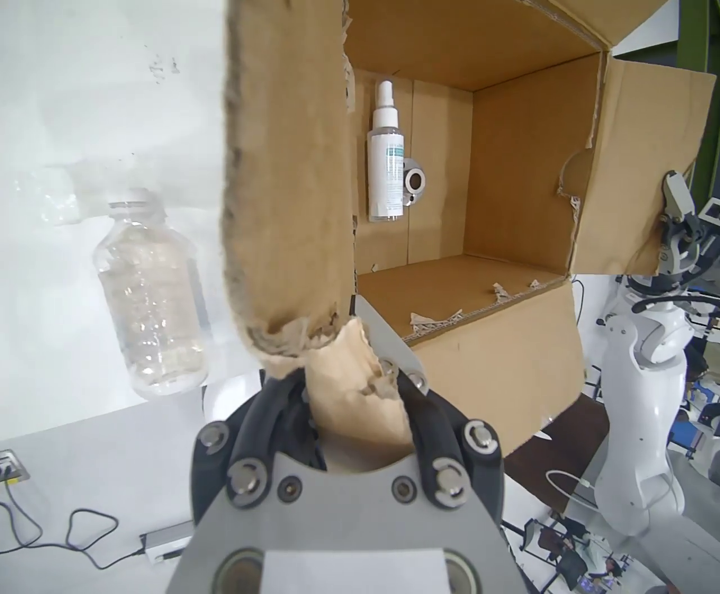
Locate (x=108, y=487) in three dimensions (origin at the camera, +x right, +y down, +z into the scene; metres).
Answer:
(-0.796, 0.618, 0.807)

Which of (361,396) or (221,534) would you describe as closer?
(221,534)

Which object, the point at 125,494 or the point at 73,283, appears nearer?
the point at 73,283

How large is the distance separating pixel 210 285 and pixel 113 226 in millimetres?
97

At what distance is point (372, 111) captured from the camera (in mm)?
277

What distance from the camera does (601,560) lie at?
2.464 metres

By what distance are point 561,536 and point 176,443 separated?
426.8 cm

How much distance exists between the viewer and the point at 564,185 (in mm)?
274

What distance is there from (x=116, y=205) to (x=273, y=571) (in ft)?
0.867

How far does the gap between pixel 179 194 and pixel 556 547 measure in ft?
15.246

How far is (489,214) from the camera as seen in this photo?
0.358 meters

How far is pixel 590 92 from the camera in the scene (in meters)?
0.231

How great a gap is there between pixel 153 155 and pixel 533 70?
0.388m

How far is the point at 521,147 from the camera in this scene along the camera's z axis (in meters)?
0.301

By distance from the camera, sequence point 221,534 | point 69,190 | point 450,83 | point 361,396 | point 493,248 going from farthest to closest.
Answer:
point 493,248 > point 450,83 > point 69,190 > point 361,396 > point 221,534

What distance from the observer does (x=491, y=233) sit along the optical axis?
0.360m

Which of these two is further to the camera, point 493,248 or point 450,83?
point 493,248

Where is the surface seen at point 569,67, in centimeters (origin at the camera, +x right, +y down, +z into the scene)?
(21.7, -23.0, 23.9)

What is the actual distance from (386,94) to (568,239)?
247mm

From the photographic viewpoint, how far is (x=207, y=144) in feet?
0.813

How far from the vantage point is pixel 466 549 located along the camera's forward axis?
0.047 m

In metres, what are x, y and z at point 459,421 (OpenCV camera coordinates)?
(0.032, 0.036, 0.079)

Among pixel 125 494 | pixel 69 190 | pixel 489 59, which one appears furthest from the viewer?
pixel 125 494
